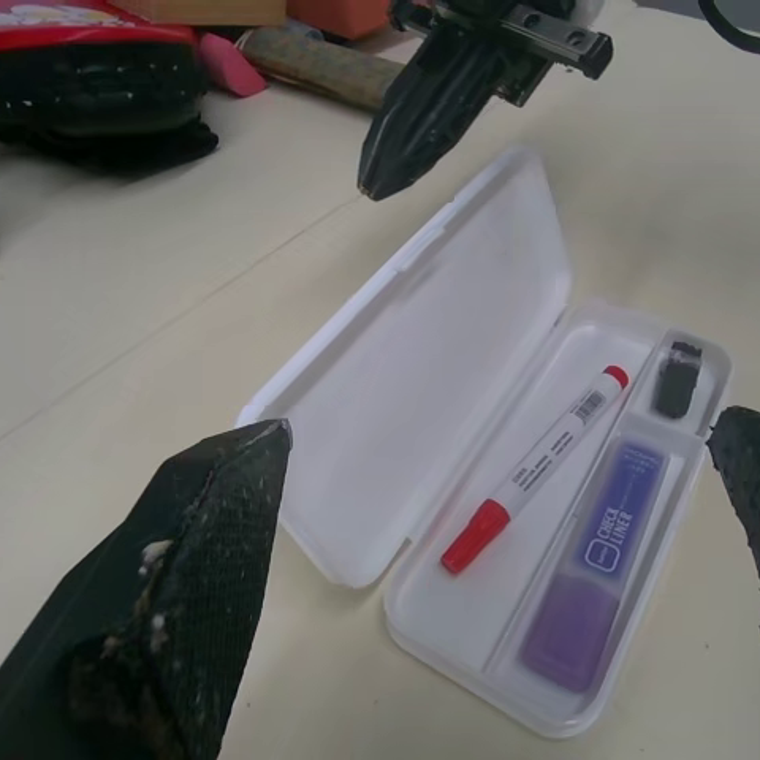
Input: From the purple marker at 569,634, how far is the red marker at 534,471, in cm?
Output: 6.6 cm
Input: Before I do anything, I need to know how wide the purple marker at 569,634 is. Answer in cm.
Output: 2.4 cm
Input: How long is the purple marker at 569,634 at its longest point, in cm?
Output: 10.0 cm
